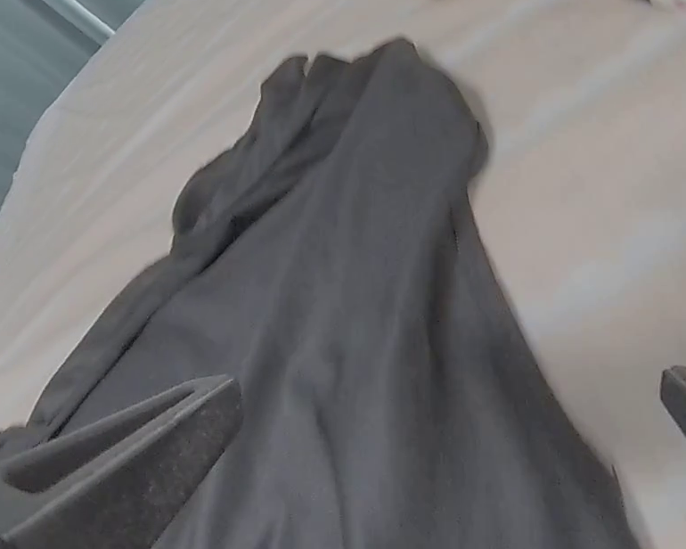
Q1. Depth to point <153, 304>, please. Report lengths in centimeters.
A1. I'd say 32.7 cm.

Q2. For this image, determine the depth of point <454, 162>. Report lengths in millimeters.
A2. Depth: 192 mm.

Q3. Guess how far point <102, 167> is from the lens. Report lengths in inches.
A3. Its depth is about 22.3 in.

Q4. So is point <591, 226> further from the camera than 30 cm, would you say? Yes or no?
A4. No.

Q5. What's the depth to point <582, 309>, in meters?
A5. 0.150 m from the camera.

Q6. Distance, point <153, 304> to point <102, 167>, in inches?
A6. roughly 13.2 in

